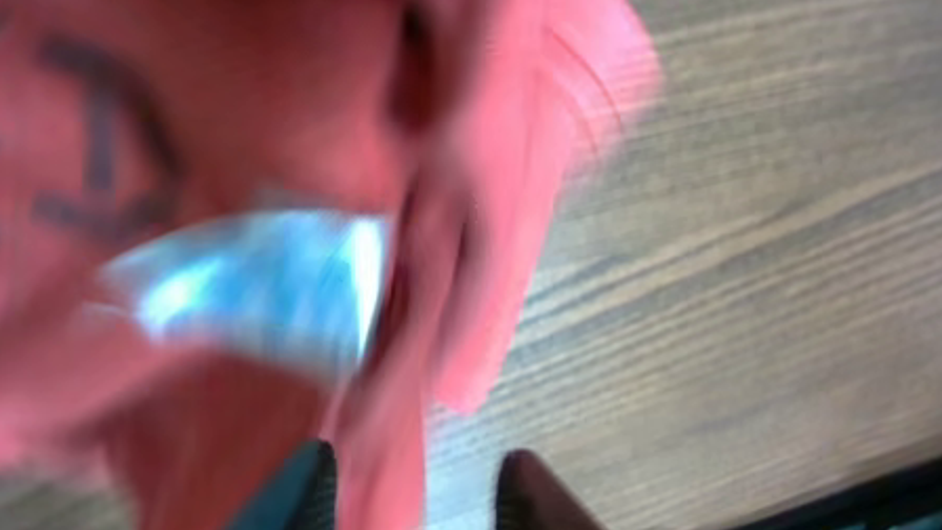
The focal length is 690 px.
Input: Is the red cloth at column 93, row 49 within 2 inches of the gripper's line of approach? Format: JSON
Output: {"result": false}
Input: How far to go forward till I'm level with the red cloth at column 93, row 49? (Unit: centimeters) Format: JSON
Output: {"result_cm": 10.5}
